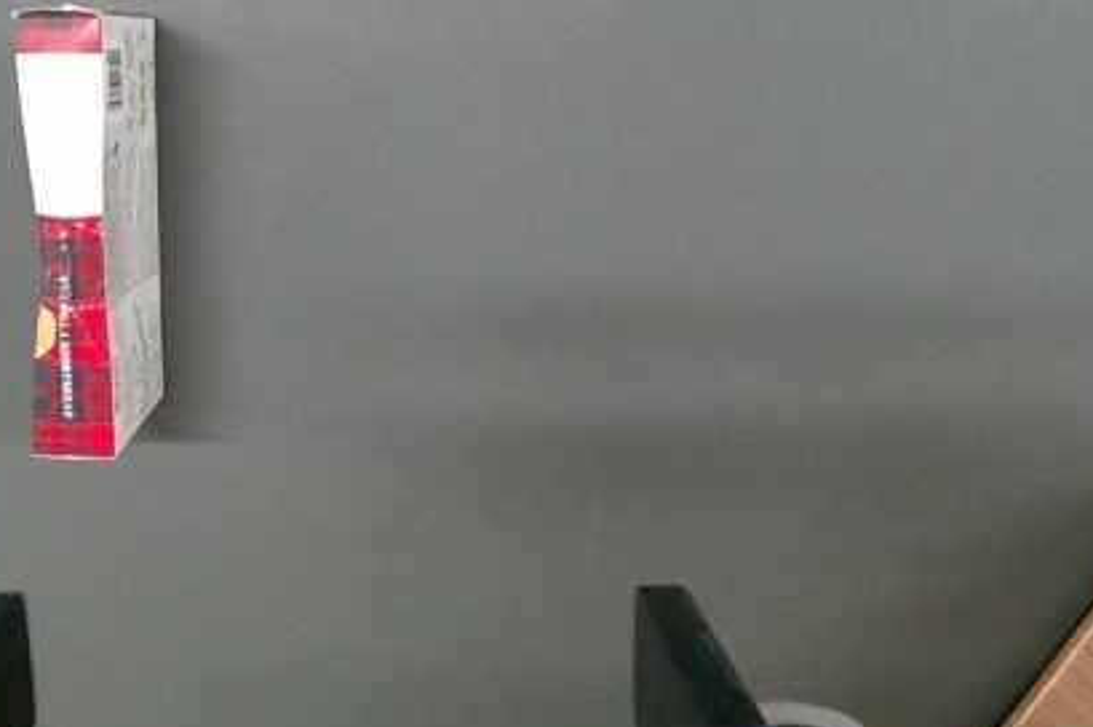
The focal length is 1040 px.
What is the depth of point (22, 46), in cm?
43.0
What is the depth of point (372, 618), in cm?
59.9
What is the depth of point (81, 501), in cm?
58.0
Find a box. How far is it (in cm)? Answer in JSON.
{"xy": [86, 60], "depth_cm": 43.1}
